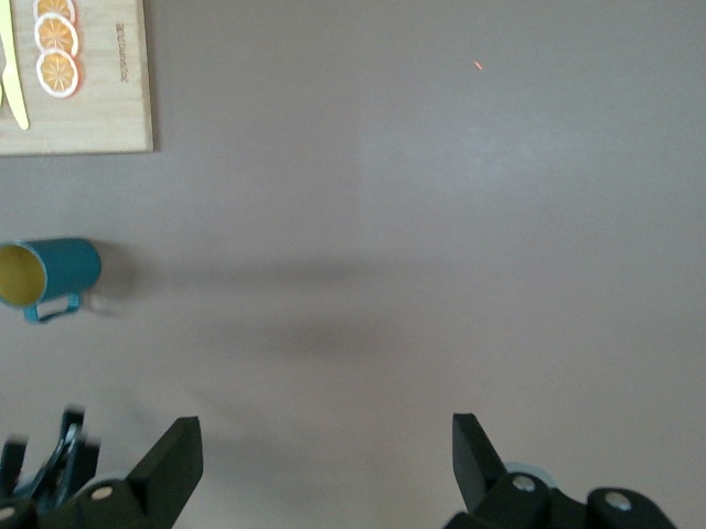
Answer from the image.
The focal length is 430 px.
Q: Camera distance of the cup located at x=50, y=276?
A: 500 mm.
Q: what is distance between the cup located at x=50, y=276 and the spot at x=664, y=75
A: 742 mm.
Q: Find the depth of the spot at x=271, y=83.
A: 526 mm.
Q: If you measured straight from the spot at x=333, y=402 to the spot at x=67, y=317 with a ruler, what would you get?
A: 402 mm.
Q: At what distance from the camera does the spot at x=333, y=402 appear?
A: 580 mm.
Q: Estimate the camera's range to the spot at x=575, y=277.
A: 517 mm.
